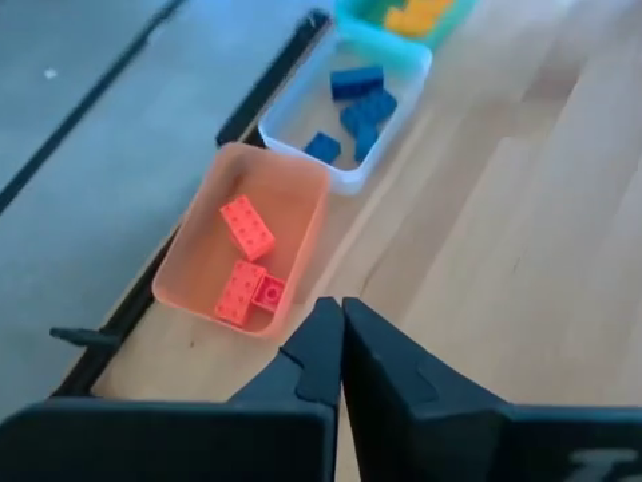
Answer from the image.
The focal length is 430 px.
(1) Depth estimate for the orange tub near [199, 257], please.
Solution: 47 cm or so.
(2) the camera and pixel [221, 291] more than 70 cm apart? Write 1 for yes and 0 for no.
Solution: 0
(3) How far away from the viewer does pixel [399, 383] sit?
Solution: It's roughly 6 cm from the lens.
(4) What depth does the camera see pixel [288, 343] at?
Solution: Somewhere near 8 cm.
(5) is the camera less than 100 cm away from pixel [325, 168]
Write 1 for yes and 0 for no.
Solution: 1
